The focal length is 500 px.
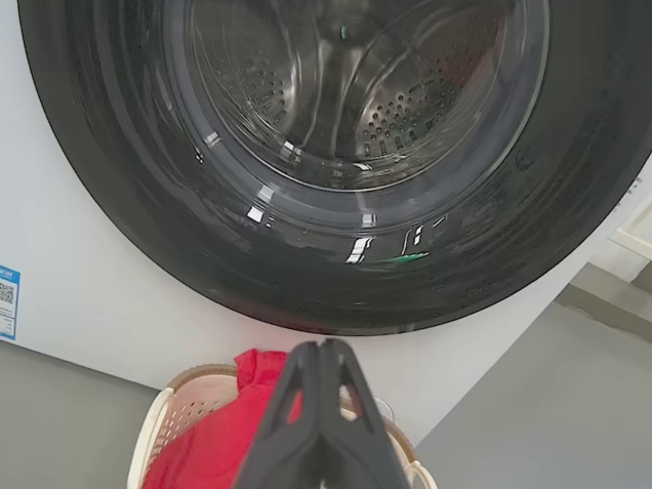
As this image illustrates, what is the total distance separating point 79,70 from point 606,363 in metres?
1.26

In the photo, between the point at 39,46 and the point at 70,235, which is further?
the point at 70,235

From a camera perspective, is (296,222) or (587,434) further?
(587,434)

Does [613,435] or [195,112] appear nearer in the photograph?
[195,112]

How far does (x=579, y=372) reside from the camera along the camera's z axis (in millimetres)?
1093

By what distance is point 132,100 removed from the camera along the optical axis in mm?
374

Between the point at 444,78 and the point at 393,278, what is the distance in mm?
168

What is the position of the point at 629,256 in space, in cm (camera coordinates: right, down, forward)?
(88.3, 3.6, 143.2)

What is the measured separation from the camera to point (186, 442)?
455mm

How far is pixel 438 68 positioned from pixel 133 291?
34.0cm

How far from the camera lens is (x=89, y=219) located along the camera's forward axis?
0.44m

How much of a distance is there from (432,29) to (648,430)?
105.1cm

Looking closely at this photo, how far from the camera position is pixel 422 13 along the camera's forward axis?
1.218 feet

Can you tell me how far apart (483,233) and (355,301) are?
12.3 centimetres

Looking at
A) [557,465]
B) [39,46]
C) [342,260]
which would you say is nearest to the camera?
[39,46]

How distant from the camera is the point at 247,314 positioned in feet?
1.50

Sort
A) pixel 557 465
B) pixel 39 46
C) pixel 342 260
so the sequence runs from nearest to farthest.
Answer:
1. pixel 39 46
2. pixel 342 260
3. pixel 557 465

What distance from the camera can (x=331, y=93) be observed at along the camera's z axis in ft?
1.36

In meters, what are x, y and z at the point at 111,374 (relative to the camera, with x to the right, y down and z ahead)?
(-0.236, 0.144, 0.551)

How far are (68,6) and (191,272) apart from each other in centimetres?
21.3

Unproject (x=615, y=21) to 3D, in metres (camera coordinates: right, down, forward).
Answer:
(0.191, -0.148, 0.328)

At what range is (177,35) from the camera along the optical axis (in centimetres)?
38.2

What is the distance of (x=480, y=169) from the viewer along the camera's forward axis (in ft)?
1.35
